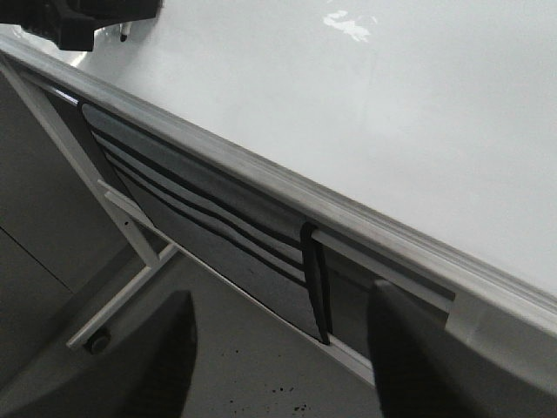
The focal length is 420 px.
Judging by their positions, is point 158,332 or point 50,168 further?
point 50,168

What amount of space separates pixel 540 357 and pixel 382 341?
0.271 meters

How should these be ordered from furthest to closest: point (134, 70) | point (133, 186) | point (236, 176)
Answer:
point (133, 186)
point (134, 70)
point (236, 176)

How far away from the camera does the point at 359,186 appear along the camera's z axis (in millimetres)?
262

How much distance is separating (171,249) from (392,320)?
3.816 ft

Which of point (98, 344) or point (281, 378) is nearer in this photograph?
point (281, 378)

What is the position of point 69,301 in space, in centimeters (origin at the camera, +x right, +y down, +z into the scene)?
(-56.1, 26.9, 113.4)

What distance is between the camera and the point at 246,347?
3.564ft

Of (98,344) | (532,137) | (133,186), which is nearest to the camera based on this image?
(532,137)

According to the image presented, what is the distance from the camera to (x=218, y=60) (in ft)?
1.015

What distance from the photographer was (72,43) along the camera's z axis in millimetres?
263

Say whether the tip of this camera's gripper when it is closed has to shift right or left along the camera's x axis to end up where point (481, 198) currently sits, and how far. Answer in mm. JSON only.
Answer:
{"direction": "right", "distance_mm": 102}

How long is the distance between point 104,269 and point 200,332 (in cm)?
31.3

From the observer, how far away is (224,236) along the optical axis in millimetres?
542

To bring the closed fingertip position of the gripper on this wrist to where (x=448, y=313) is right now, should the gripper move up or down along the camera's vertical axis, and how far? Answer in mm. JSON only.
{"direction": "down", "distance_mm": 59}

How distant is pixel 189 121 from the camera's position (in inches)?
13.41

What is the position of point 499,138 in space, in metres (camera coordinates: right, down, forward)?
(0.106, -0.030, 0.210)

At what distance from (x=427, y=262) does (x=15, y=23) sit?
29.4 centimetres

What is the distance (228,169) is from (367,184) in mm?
112

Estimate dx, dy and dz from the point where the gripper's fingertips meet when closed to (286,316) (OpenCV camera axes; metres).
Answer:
(0.006, 0.141, 0.513)

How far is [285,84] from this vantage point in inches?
10.99

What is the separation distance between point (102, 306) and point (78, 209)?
326mm

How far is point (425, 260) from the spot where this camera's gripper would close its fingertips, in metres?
0.147

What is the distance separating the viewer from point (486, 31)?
0.670 feet

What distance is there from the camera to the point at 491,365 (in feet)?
0.248

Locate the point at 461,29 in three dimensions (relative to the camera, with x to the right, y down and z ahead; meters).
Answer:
(0.088, -0.083, 0.210)

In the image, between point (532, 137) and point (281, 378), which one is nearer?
point (532, 137)
